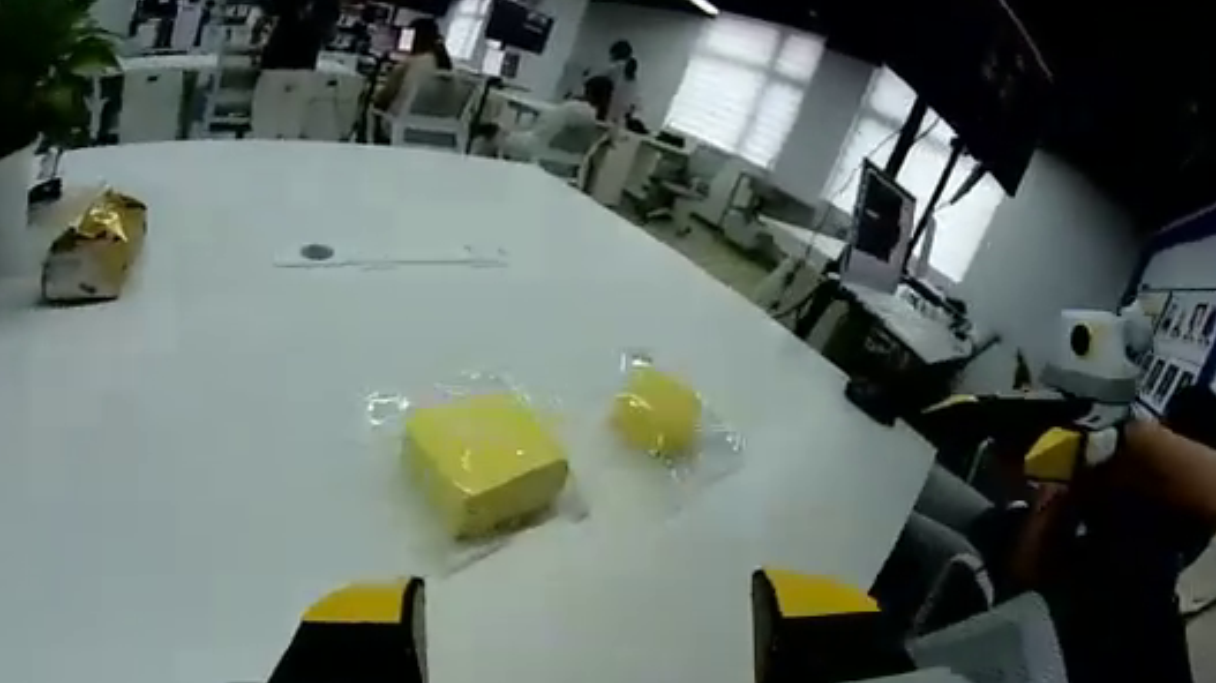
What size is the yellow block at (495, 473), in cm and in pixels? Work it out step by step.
True size: about 8.7 cm
Edges: (450, 403), (523, 518)
Size in the image = sqrt((523 - 450)^2 + (518 - 403)^2) = 136 px
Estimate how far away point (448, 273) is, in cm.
55.4
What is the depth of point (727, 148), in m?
4.94
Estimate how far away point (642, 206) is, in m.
4.68
